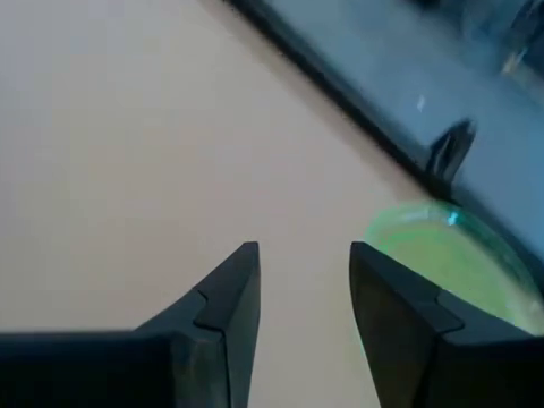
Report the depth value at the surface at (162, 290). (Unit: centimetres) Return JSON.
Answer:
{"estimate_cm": 19.2}
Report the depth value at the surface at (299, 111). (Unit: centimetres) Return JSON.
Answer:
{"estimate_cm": 29.4}
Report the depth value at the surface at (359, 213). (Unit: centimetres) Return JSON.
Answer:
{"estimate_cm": 26.6}
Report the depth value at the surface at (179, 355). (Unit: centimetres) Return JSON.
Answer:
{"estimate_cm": 3.9}
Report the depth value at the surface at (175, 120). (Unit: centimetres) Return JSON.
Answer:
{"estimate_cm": 24.6}
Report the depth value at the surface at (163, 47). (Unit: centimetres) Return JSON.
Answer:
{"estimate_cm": 27.4}
